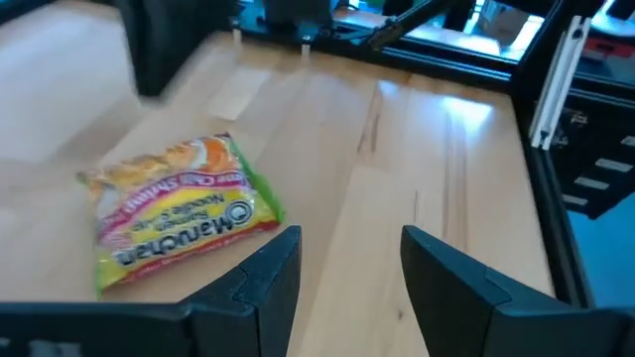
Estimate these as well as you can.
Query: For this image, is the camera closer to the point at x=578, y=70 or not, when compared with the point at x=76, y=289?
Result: no
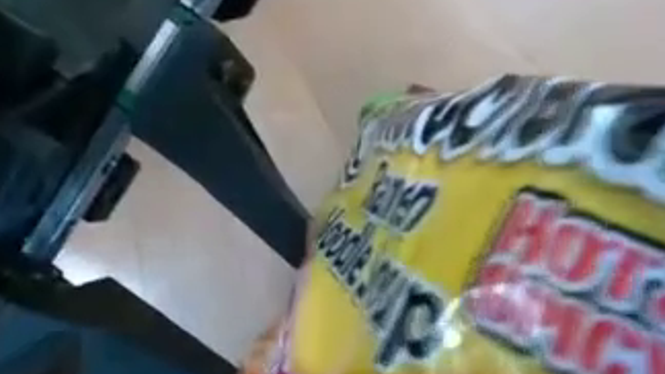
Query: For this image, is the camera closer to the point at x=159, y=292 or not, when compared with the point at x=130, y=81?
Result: no
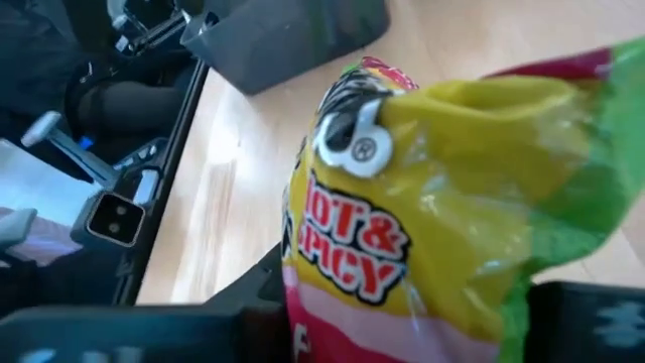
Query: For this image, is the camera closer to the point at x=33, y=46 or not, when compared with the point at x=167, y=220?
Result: no
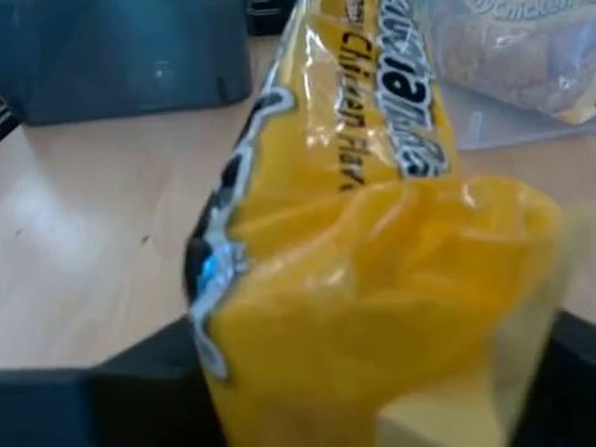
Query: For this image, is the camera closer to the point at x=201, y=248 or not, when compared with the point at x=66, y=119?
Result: yes
